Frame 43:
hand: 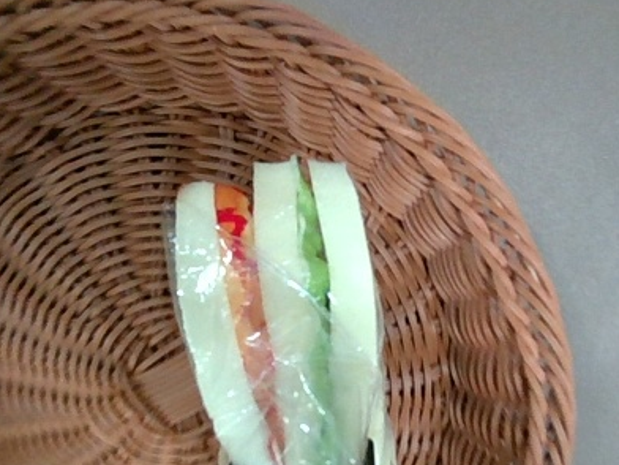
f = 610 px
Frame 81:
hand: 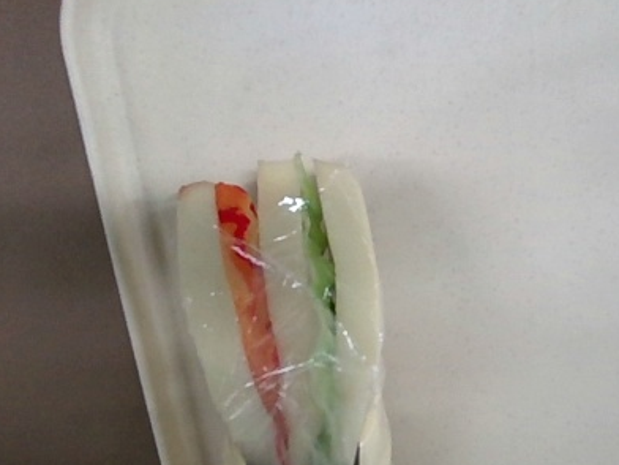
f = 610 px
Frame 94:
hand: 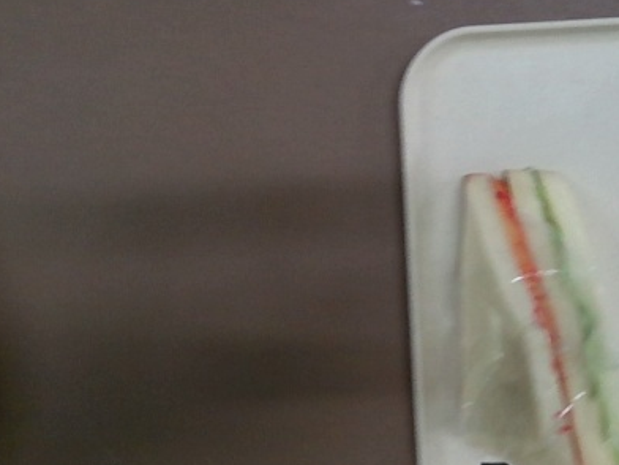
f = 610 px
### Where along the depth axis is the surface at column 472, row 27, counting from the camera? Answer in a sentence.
The camera is 28.9 cm from the surface at column 472, row 27.

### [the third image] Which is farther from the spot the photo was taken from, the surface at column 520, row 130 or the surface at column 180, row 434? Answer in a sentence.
I think the surface at column 180, row 434.

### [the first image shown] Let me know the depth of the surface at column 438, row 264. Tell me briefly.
Estimated at 22.6 cm.

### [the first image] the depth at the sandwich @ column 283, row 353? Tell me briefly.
Maybe 13.5 cm.

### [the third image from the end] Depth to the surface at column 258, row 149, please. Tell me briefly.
About 24.1 cm.

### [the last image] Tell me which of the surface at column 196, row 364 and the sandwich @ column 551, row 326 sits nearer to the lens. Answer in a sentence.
The sandwich @ column 551, row 326 is nearer the lens.

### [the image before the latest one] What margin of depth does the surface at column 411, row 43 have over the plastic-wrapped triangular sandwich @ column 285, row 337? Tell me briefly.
Approximately 5.7 cm.

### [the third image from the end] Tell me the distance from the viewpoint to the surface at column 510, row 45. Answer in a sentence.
The camera is 23.2 cm from the surface at column 510, row 45.

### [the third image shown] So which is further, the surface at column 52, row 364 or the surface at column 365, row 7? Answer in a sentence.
The surface at column 52, row 364 is deeper.

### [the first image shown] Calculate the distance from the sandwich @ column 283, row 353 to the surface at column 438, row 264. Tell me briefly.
10.7 cm or so.

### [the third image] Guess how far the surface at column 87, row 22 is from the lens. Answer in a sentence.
I'd say 32.5 cm.

